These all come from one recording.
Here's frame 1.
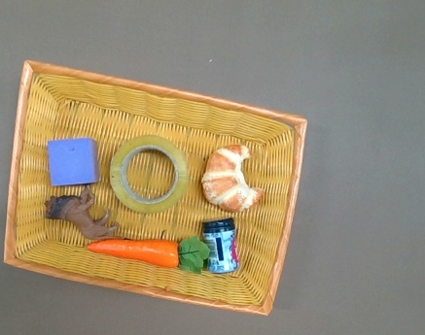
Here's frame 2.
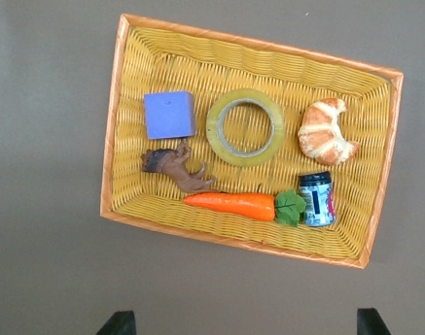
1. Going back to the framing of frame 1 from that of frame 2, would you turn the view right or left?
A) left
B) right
B
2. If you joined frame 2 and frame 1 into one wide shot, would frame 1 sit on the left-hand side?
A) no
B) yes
A
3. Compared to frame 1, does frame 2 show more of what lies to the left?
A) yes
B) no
A
